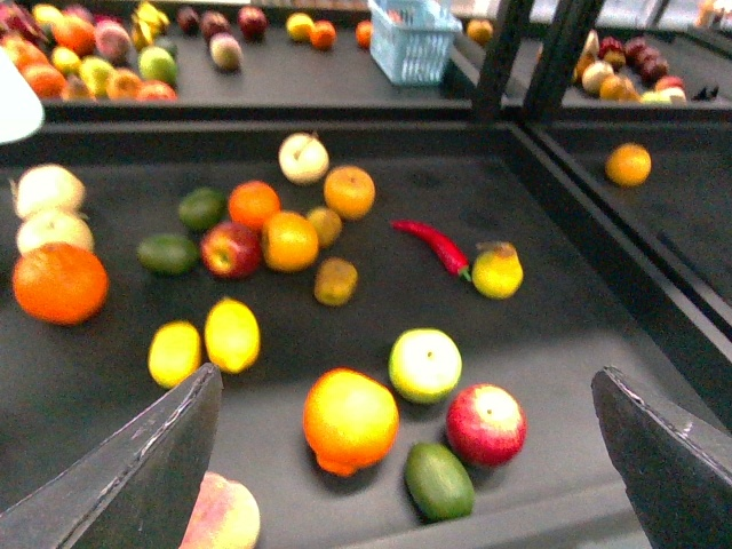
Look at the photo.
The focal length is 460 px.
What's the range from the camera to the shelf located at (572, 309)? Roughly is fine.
approx. 69 cm
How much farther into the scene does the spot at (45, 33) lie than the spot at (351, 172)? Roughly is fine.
approx. 47 cm
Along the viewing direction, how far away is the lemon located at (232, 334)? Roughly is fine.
approx. 52 cm
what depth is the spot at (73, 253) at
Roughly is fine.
approx. 55 cm
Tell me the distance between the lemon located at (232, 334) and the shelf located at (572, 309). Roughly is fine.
approx. 50 cm
